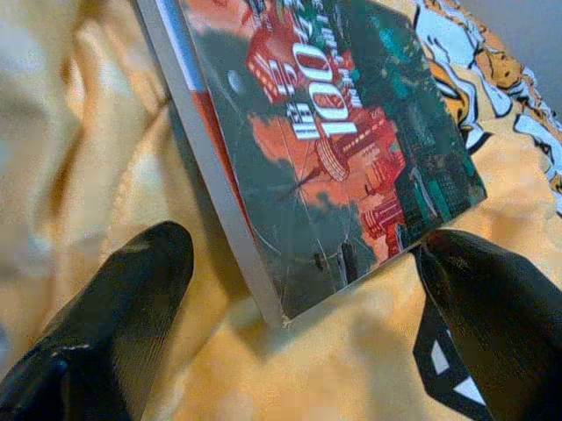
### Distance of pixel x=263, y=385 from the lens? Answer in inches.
about 4.3in

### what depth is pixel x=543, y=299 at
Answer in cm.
about 6.4cm

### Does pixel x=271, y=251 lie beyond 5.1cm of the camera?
yes

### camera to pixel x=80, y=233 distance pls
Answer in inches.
about 3.7in

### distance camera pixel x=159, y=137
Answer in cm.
about 11.1cm

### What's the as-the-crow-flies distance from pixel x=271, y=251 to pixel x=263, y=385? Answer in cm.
about 4.2cm

